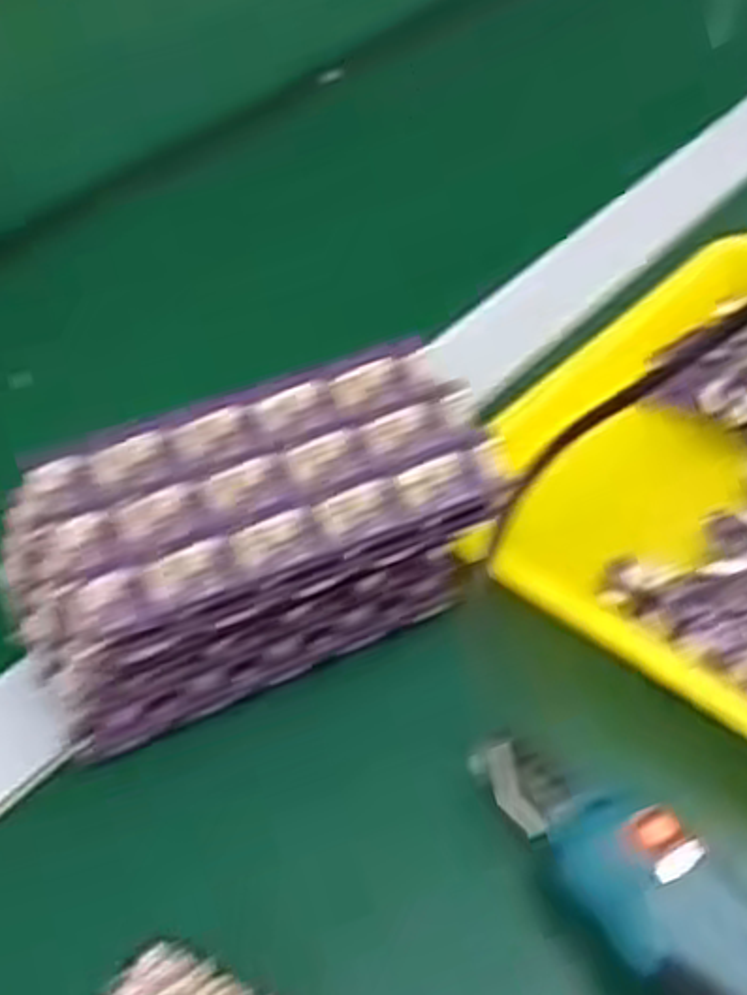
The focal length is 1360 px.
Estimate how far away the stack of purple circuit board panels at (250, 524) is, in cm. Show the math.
Edges: (15, 641), (485, 432)
Actual span ≈ 18.1 cm
Span in the image = sqrt((485 - 15)^2 + (641 - 432)^2) = 514 px
Depth = focal length * actual span / span in the image = 1360 * 18.1 / 514 = 47.9 cm
